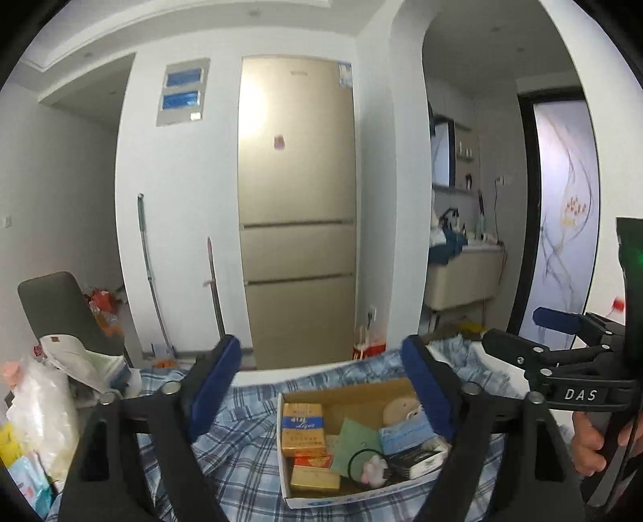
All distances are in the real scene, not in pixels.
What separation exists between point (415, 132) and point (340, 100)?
48.5 cm

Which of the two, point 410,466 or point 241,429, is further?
point 241,429

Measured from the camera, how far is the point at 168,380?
33.0 centimetres

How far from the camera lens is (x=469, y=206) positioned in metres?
1.85

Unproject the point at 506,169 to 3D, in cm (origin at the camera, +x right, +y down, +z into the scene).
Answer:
(157.4, -86.3, 152.2)

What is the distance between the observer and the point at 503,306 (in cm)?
171.9

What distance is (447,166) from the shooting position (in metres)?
1.73

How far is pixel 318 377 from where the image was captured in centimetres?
43.2

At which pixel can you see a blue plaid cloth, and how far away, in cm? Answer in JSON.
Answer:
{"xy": [241, 462], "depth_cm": 24.1}

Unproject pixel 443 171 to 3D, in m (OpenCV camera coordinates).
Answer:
(1.026, -0.832, 1.769)

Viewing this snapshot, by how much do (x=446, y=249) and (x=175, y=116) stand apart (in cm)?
189.7

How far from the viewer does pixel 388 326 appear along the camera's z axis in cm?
142.0

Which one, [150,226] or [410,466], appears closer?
[410,466]

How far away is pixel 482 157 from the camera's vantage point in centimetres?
175.0

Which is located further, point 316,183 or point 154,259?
point 154,259

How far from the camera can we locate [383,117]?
1.21 metres

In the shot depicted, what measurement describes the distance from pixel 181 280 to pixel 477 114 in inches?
113.36

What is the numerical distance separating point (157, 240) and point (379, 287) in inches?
57.46
